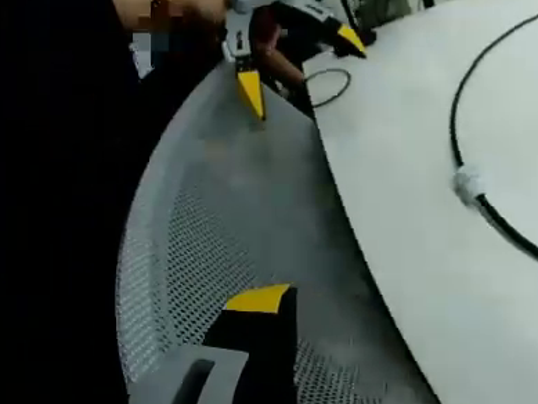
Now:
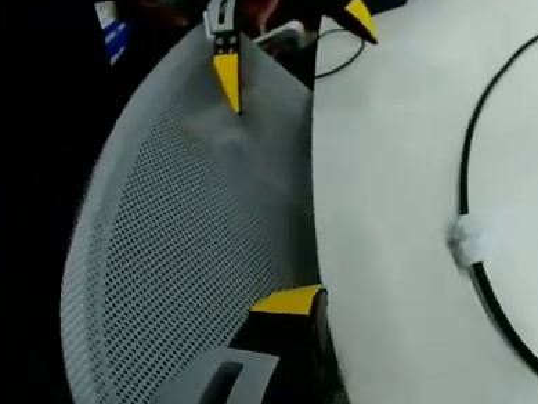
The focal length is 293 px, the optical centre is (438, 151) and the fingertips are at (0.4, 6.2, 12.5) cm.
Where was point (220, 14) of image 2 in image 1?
[238, 42]
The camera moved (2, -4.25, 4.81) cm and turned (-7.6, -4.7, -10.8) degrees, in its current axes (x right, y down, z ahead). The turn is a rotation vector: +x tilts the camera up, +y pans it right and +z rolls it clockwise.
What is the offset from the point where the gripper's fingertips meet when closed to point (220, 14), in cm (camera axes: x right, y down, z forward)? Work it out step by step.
In image 1: (238, 42)
Lens distortion: too large to triangulate
Estimated depth ≈ 16.9 cm
Right of the camera ≈ -17.7 cm
Down from the camera ≈ -11.1 cm
Offset = (right, down, depth) − fingertips = (-17.7, -11.1, 16.9) − (0.4, 6.2, 12.5) = (-18.1, -17.3, 4.4) cm
Between the fingers? no
